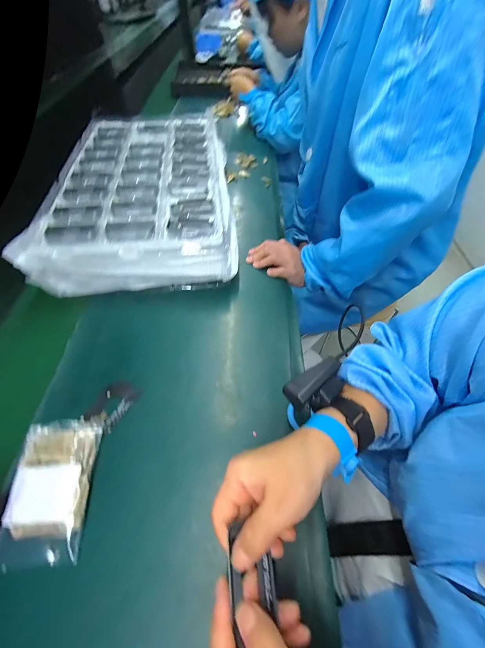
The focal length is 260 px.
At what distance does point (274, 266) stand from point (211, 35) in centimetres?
180.3

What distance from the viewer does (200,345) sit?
444 millimetres

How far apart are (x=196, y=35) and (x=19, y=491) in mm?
2207

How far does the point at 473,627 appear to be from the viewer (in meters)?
0.18

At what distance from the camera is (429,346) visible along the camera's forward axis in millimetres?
261

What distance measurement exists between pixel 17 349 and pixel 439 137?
2.632 feet

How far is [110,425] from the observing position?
0.34 m

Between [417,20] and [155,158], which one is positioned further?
[155,158]

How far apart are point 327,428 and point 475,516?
0.375ft

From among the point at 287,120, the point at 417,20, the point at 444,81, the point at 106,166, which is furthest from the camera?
the point at 287,120

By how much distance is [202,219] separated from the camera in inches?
17.36

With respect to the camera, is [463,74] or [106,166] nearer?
[463,74]

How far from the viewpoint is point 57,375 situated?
0.35m

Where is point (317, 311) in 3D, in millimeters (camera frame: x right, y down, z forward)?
(200, -35, 681)

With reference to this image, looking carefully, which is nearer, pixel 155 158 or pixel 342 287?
pixel 342 287

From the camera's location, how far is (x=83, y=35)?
5.459 feet

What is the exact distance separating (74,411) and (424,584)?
39.7cm

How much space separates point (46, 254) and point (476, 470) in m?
0.55

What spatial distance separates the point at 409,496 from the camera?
0.781 ft

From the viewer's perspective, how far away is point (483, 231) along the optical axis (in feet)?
4.86

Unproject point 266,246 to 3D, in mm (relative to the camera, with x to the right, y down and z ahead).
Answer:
(47, -147, 488)

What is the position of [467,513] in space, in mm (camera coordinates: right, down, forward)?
(165, 138, 186)

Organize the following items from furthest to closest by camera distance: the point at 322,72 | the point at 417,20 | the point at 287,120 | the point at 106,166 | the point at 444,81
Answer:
1. the point at 287,120
2. the point at 106,166
3. the point at 322,72
4. the point at 444,81
5. the point at 417,20
